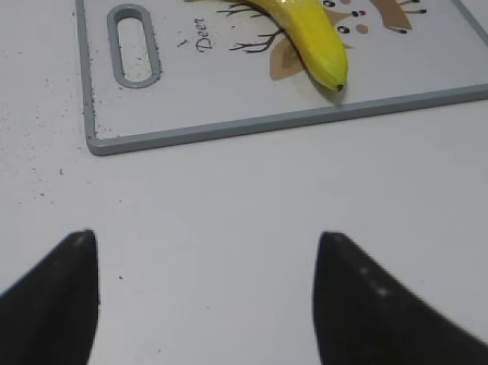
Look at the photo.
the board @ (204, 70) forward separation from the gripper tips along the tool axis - 34.6 cm
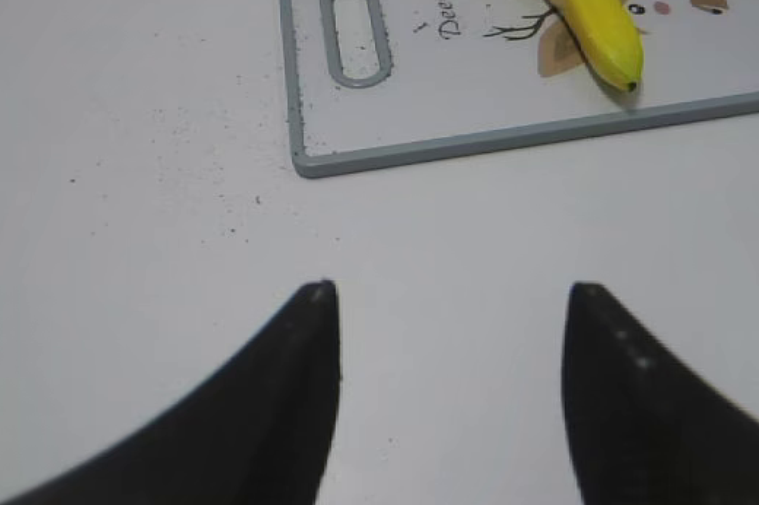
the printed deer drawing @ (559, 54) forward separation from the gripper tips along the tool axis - 34.9 cm
